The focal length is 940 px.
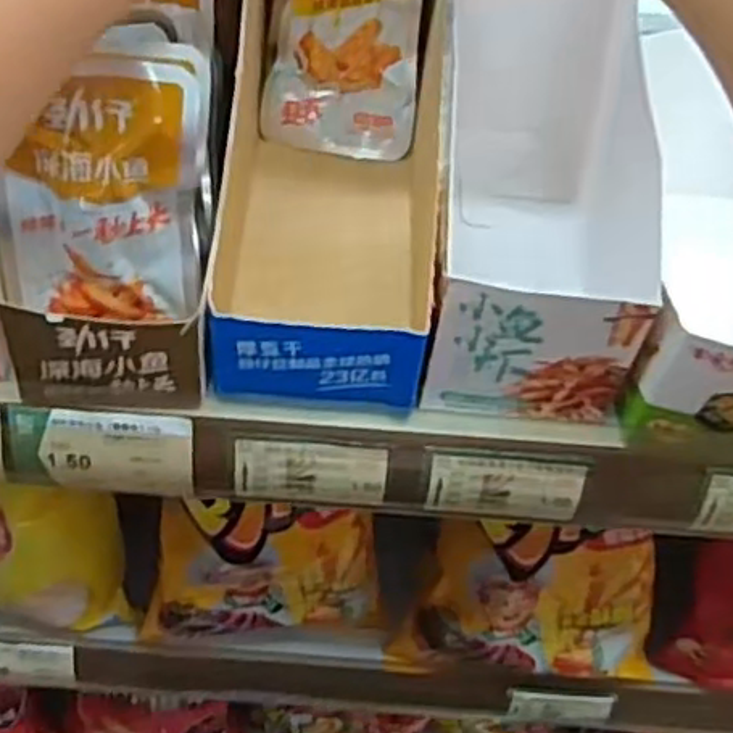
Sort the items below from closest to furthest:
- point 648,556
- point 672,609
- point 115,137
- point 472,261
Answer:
point 115,137 → point 472,261 → point 648,556 → point 672,609

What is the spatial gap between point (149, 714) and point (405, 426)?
1.322ft

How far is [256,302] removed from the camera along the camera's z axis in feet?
1.296

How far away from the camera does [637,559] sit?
1.561 feet

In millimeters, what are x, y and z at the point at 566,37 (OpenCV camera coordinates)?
(88, -147, 450)

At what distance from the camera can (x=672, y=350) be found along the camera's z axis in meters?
0.329

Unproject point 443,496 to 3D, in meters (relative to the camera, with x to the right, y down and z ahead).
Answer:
(0.029, 0.052, 0.369)

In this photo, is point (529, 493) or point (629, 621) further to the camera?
point (629, 621)

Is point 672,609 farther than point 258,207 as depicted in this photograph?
Yes

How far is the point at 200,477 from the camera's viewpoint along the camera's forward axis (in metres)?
0.362

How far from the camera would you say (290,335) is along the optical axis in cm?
33.3

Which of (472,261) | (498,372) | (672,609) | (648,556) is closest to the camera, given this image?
(498,372)

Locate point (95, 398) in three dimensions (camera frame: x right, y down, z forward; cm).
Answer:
(-10.3, 1.3, 34.9)

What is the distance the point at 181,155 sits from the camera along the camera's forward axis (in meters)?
0.301

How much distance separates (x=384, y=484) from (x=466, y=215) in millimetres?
144

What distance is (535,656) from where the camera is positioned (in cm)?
51.1

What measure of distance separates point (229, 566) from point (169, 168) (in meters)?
0.231

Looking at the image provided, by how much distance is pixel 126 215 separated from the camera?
311mm

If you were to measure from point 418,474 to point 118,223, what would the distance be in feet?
0.474

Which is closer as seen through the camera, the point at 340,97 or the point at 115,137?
the point at 115,137

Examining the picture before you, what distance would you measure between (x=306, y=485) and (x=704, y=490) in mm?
153

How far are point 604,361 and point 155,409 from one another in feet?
0.543

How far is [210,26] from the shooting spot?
0.365m
